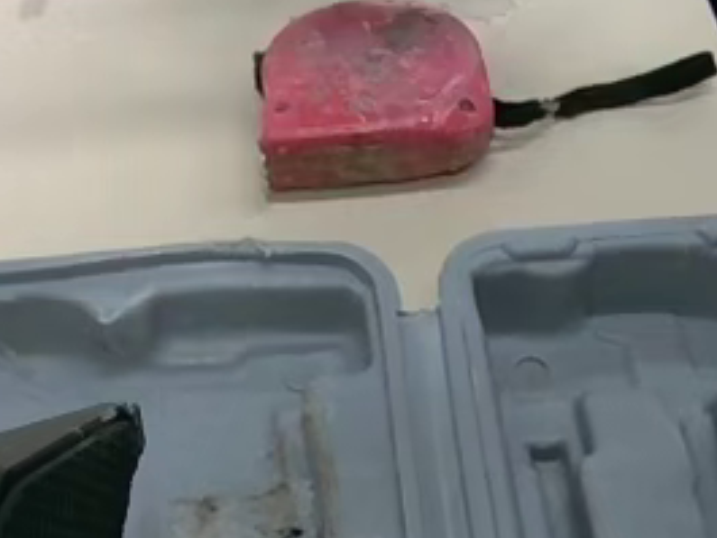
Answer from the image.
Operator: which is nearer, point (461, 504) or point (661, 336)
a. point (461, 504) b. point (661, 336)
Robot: a. point (461, 504)
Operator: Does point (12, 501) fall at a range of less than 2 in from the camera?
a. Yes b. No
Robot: b. No
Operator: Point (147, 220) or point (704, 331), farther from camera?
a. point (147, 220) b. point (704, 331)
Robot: a. point (147, 220)
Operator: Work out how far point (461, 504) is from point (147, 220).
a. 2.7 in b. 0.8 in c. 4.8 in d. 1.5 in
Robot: c. 4.8 in
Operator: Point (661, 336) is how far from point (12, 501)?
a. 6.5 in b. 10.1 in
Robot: a. 6.5 in
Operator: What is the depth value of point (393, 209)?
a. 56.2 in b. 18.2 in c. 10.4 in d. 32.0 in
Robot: c. 10.4 in
